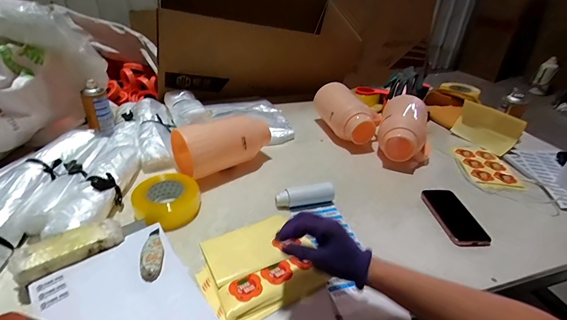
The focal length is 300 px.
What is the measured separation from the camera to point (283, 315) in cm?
48.7

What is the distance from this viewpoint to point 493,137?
962mm

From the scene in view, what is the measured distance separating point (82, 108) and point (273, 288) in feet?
2.488

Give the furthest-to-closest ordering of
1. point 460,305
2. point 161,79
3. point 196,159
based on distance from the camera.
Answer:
1. point 161,79
2. point 196,159
3. point 460,305

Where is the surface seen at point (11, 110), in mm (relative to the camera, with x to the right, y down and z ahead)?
(-650, -117, 702)

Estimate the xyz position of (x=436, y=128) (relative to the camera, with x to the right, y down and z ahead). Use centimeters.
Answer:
(54.5, -11.3, 110.0)

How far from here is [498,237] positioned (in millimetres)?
649

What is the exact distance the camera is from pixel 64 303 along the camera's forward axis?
44.6cm

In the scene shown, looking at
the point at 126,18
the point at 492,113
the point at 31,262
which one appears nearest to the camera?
the point at 31,262

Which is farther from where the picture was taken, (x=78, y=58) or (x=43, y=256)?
(x=78, y=58)

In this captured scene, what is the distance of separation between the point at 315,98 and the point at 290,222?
740mm

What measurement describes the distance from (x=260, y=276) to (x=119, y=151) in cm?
49.6

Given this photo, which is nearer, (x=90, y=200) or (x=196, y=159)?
(x=90, y=200)

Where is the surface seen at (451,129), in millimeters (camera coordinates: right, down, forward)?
(580, -107, 1065)

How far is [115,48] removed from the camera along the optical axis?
1664 millimetres

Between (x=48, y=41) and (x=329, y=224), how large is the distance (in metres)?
0.813

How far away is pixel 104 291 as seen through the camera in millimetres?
471

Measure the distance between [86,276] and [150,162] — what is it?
0.346 metres

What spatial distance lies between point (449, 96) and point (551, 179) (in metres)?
0.424

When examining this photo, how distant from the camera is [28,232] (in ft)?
1.870

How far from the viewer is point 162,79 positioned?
3.740 feet

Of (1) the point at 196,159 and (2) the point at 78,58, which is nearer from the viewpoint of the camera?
(1) the point at 196,159

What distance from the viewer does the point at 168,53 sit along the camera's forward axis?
4.700 feet
